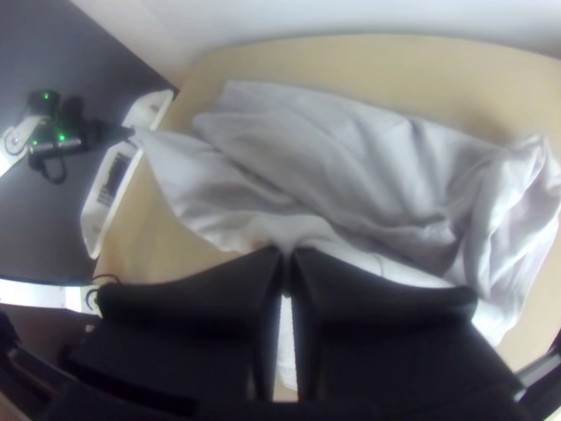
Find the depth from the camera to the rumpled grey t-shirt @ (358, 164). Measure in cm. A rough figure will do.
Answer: 29 cm.
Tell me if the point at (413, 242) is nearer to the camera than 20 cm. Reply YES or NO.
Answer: NO.
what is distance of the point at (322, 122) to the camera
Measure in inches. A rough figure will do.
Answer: 14 in.
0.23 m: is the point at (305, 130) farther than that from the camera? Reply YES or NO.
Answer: YES.
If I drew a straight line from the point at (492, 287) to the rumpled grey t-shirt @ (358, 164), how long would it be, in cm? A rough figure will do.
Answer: 20 cm.
